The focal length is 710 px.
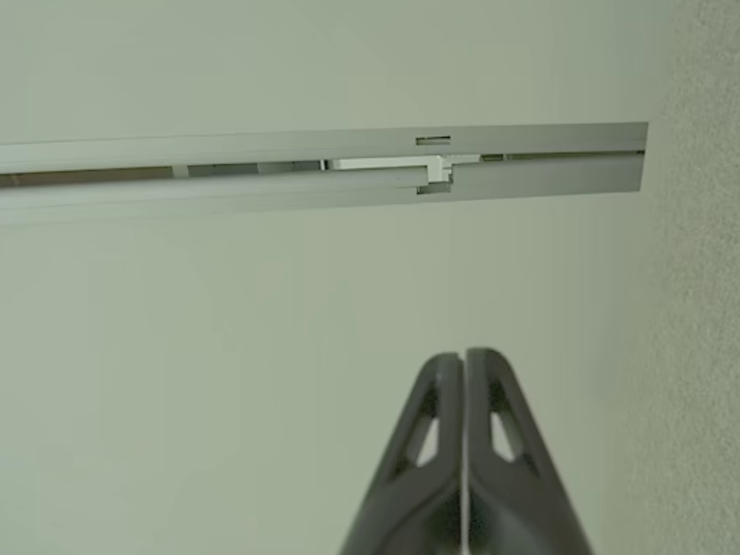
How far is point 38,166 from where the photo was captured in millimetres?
740

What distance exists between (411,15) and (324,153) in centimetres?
15.9

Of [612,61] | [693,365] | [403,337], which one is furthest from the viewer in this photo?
[403,337]

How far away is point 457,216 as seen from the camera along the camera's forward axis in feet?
2.479

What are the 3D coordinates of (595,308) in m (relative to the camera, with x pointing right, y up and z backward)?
(0.262, -0.035, -0.804)

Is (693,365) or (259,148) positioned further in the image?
(259,148)

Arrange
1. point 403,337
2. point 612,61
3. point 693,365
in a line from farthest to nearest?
point 403,337 → point 612,61 → point 693,365

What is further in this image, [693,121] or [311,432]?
[311,432]

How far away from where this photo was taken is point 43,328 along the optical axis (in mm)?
825

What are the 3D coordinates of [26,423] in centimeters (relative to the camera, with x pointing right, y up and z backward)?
(-41.2, -17.7, -88.8)

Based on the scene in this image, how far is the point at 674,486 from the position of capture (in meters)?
0.339

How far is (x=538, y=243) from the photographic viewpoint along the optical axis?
76.8cm

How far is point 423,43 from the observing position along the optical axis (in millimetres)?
678

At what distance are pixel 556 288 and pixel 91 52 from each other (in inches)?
20.85

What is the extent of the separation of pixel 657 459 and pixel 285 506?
684mm

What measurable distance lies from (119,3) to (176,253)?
0.810 ft

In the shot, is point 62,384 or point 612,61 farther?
point 62,384

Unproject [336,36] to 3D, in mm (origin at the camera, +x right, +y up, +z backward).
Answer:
(-29, 224, -679)

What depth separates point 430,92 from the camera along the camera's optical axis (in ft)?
2.297

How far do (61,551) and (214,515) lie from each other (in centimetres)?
22.2

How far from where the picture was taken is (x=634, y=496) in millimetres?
420

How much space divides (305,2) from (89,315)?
0.414 meters

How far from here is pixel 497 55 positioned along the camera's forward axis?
2.227 feet
